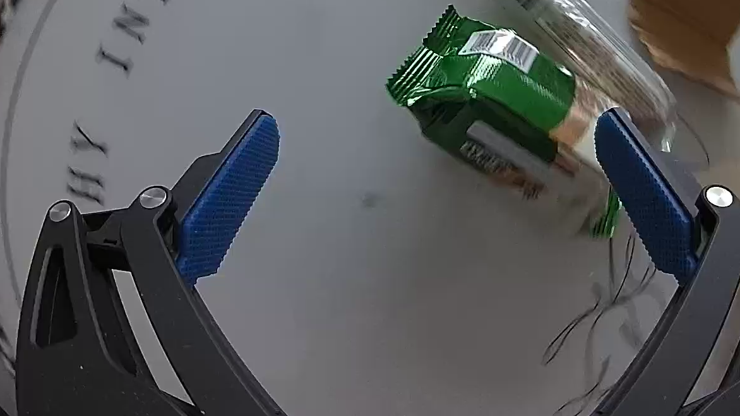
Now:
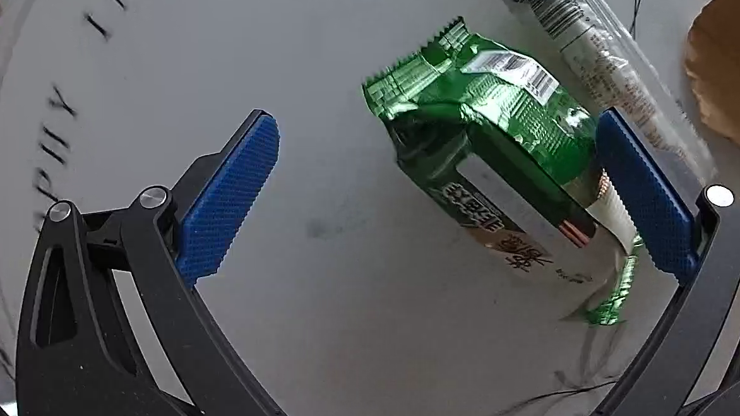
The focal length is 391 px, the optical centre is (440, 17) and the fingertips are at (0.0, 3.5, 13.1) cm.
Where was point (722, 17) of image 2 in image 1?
out of view
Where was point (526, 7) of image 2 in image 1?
out of view
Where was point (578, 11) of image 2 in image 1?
out of view
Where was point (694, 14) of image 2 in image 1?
out of view
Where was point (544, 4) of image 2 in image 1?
out of view
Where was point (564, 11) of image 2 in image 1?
out of view
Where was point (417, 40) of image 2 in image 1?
[416, 30]
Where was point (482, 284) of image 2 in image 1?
[503, 219]
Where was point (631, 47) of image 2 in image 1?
[588, 9]
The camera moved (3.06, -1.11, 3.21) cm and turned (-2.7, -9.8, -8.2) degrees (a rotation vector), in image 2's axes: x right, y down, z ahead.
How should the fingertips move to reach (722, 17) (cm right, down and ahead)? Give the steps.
Match in image 1: out of view, so can't triangulate
Depth ≈ 17.0 cm
Right of the camera ≈ 15.2 cm
Down from the camera ≈ 0.0 cm
Offset = (right, down, depth) − fingertips = (15.2, 0.0, 17.0) − (0.0, 3.5, 13.1) = (15.2, -3.5, 3.9) cm
If I closed now, would that point be between the fingertips? no
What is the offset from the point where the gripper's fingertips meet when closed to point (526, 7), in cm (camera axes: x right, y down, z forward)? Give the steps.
Match in image 1: out of view, so can't triangulate
Depth ≈ 14.5 cm
Right of the camera = (x − centre x) × depth ÷ focal length = (526 − 440) × 14.5 ÷ 391 = 3.2 cm
Down from the camera = (y − centre y) × depth ÷ focal length = (7 − 17) × 14.5 ÷ 391 = -0.4 cm
Offset = (right, down, depth) − fingertips = (3.2, -0.4, 14.5) − (0.0, 3.5, 13.1) = (3.2, -3.9, 1.4) cm
If I closed now, would that point be between the fingertips? no
